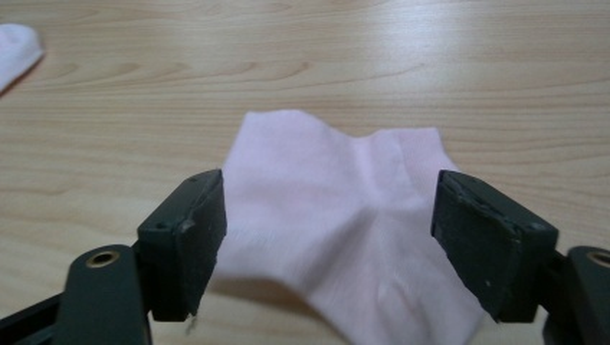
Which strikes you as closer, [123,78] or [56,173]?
[56,173]

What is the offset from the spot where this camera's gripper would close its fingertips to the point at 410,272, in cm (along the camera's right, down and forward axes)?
(3.3, 3.0, 0.9)

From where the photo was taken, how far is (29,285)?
144 millimetres

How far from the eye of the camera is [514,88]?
0.500 ft

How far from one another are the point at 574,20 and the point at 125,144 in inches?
10.00

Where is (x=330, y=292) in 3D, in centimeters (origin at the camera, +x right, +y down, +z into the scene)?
(1.0, 4.7, 12.2)

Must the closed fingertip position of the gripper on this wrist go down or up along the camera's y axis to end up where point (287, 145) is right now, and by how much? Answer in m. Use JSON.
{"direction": "up", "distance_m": 0.022}

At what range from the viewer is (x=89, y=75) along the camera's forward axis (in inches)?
8.38

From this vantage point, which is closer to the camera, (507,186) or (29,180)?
(507,186)

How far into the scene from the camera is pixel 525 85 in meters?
0.15

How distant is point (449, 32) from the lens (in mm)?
177

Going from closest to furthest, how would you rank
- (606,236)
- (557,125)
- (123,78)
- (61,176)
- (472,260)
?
(472,260) < (606,236) < (557,125) < (61,176) < (123,78)

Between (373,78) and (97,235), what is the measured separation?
0.16 meters

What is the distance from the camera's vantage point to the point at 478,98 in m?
0.15

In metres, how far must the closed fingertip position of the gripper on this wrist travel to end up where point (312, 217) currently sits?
0.03

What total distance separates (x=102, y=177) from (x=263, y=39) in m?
0.13

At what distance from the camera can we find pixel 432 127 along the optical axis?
150 mm

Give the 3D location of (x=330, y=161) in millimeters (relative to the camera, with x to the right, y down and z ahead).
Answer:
(12, -5, 147)

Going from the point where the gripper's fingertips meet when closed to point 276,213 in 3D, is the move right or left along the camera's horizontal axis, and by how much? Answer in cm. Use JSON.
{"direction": "left", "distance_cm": 2.1}

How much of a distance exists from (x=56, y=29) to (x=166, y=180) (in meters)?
0.20

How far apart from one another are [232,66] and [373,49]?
86 millimetres

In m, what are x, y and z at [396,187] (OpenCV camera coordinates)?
(0.041, 0.006, 0.138)

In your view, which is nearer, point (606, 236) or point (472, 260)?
point (472, 260)

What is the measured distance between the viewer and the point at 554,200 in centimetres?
12.5

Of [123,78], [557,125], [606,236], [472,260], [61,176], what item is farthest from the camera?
[123,78]

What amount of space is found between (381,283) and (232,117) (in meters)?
0.12

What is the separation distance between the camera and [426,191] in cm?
13.5
